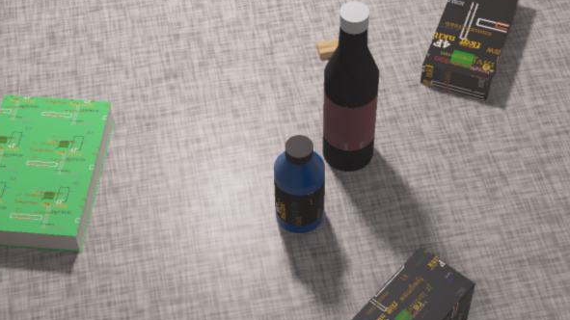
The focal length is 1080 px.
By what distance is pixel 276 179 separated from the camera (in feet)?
3.762

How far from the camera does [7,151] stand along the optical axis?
1.236 m

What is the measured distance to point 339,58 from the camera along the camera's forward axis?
1128 mm

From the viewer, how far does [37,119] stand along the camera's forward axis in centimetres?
126.5

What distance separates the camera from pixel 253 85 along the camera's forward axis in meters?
1.336

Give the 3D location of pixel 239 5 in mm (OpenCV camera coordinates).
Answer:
(-60, -205, 1422)

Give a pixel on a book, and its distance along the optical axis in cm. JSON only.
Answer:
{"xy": [39, 174], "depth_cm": 121.5}

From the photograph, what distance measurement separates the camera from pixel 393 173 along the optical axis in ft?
4.101

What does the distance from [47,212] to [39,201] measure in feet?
0.061

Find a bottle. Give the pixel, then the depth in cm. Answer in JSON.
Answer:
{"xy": [350, 93], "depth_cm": 114.2}

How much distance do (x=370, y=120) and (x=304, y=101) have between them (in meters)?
0.147

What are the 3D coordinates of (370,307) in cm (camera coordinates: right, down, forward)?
(8.4, 14.5, 105.5)

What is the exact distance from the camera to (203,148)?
1.276 meters

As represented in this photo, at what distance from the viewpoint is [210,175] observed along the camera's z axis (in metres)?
1.252
